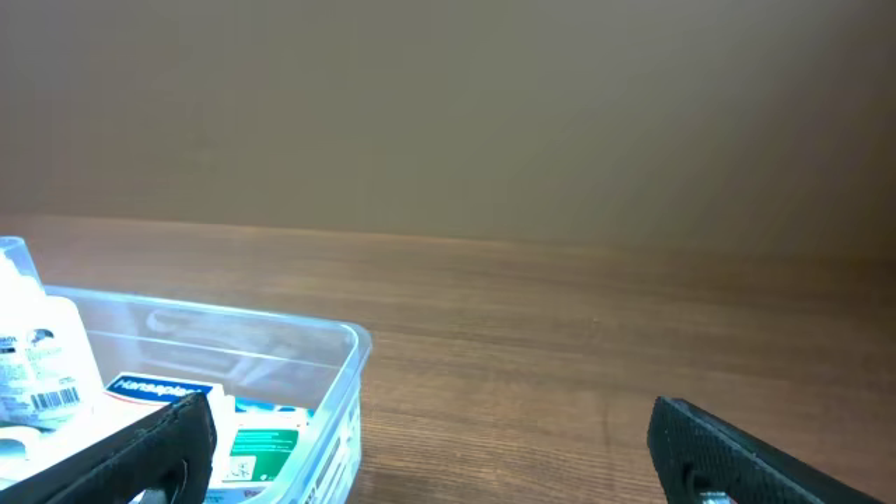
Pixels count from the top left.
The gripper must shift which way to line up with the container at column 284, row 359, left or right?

left

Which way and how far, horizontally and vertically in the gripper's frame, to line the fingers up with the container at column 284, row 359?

left: 10.8 cm, then down: 12.1 cm

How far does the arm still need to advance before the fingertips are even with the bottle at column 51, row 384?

~15.7 cm

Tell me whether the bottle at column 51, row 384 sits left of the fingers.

yes

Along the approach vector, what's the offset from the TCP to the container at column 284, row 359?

~17.4 cm

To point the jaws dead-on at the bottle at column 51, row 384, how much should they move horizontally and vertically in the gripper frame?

left: 25.8 cm, then down: 13.1 cm

